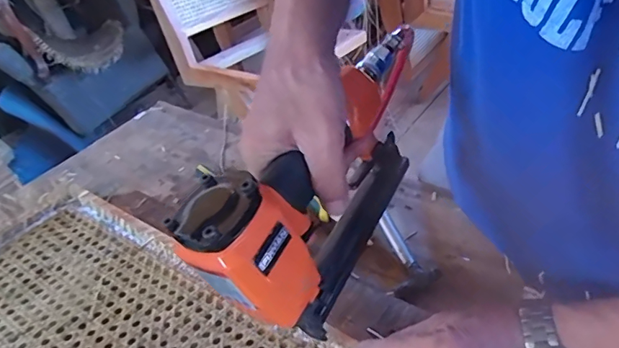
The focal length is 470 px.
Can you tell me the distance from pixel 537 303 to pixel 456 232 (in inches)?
10.87

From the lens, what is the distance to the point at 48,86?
2082mm

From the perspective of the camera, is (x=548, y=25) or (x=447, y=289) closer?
(x=548, y=25)

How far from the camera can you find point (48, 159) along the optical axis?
8.011ft

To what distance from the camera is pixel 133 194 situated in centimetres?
66.5

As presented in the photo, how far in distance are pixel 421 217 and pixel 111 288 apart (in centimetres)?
38.7

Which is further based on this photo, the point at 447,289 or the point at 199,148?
the point at 199,148

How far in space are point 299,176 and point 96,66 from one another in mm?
1990

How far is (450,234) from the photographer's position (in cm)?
60.7

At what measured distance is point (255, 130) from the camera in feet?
1.09

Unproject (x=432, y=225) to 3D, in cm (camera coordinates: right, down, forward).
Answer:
(17.2, 7.2, 62.5)

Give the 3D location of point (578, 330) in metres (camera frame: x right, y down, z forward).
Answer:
(0.193, 0.112, 0.307)

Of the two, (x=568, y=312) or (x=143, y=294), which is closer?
(x=568, y=312)

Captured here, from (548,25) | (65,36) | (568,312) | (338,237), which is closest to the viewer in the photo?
(548,25)

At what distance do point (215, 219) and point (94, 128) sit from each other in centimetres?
218.5

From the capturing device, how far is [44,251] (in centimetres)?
54.9

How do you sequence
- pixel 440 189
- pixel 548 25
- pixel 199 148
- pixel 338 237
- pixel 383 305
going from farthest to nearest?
pixel 199 148 > pixel 440 189 > pixel 383 305 > pixel 338 237 > pixel 548 25

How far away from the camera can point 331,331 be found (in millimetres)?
392

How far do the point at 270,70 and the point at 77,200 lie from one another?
1.292ft

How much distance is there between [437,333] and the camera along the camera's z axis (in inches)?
12.72

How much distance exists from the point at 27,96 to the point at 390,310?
2.06m

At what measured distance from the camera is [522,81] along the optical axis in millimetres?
270

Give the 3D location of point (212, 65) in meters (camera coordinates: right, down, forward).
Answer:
(-0.367, -0.420, 1.925)
